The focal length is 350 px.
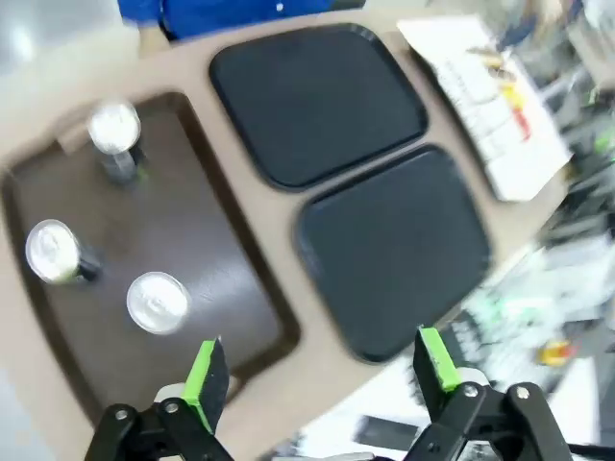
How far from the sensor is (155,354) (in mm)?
369

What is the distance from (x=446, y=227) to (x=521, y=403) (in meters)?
0.517

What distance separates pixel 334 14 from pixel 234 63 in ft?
0.787

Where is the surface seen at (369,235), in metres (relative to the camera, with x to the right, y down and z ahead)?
(0.091, 0.001, 0.505)

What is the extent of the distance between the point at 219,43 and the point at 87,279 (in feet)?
1.299

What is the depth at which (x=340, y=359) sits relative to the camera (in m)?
0.454

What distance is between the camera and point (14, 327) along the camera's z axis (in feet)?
1.009

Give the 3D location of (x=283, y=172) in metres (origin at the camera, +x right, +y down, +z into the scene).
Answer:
(-0.032, -0.087, 0.475)

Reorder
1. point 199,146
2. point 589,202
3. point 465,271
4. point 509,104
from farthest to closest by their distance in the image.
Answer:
1. point 589,202
2. point 509,104
3. point 465,271
4. point 199,146

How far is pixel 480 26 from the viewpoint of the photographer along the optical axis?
2.304 ft

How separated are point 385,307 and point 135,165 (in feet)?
1.262

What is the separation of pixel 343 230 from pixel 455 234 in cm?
22.1

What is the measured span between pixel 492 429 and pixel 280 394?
1.220 feet

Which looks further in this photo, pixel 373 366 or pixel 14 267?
pixel 373 366

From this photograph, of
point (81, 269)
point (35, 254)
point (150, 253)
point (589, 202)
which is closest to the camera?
point (35, 254)

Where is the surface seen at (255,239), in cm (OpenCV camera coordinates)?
(-6.4, 0.5, 42.5)

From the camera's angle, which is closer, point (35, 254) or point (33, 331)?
point (35, 254)

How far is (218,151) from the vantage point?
448mm

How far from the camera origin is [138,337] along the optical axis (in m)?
0.366

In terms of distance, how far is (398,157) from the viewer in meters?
0.552

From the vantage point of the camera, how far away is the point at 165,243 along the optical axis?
0.400m

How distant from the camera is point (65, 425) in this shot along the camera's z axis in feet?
1.004

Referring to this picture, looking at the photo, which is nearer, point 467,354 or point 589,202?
point 467,354
